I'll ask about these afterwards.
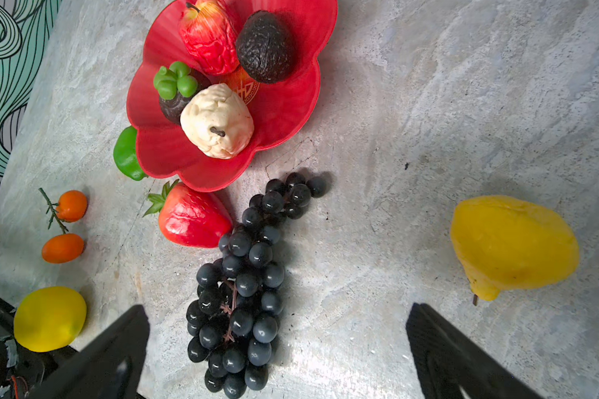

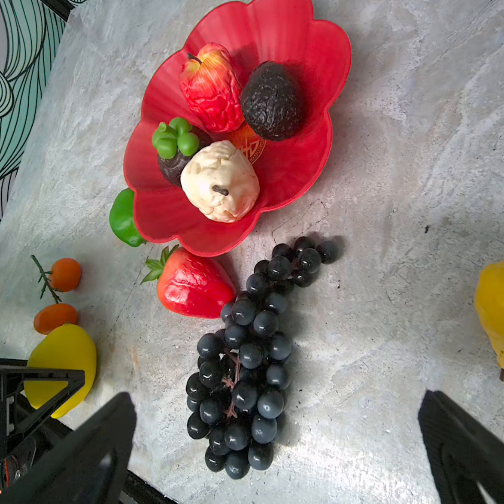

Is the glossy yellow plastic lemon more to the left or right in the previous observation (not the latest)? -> Right.
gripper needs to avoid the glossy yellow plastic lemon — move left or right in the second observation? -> Right.
